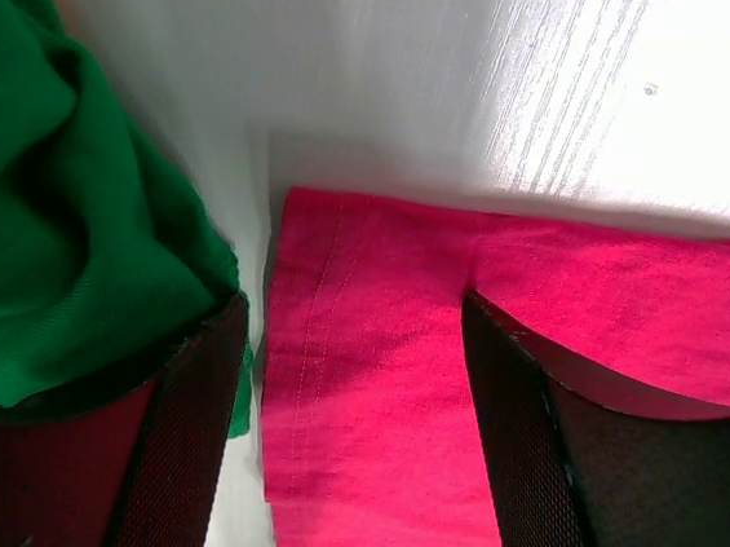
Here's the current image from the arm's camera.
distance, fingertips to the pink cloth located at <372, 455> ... 0.118 meters
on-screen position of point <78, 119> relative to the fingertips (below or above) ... above
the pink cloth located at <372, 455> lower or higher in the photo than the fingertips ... lower
